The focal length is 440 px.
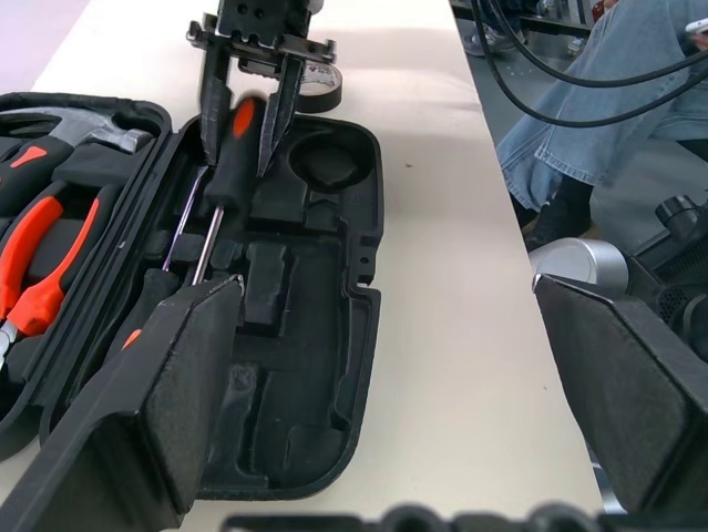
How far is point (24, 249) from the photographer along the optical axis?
0.241 m

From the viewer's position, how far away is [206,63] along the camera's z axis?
25.8cm

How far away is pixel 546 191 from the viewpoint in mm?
1163

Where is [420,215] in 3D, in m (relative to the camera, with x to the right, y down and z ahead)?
(0.046, -0.035, 0.306)

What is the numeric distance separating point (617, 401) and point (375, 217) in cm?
20.4

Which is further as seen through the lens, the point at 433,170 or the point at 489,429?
the point at 433,170

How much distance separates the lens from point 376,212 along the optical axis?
269 mm

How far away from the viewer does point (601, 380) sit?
0.250ft

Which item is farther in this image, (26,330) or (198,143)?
(198,143)

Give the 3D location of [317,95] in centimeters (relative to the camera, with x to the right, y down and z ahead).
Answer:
(-3.0, -14.0, 36.2)

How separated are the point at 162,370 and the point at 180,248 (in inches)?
7.78

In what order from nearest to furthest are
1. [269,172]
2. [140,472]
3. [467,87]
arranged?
[140,472], [269,172], [467,87]

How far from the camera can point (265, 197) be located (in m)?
0.272

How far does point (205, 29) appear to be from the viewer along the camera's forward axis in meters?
0.262

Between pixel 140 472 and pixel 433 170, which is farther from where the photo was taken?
pixel 433 170

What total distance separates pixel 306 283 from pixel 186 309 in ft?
0.595

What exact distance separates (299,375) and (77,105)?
261 mm

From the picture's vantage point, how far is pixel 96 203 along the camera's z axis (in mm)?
257

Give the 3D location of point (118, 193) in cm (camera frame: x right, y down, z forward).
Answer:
(-14.4, -4.4, 26.7)

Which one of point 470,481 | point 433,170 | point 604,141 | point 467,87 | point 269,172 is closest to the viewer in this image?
point 470,481

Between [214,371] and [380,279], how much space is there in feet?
0.633

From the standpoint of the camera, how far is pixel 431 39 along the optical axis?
1.491 feet

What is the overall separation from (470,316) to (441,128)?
180mm
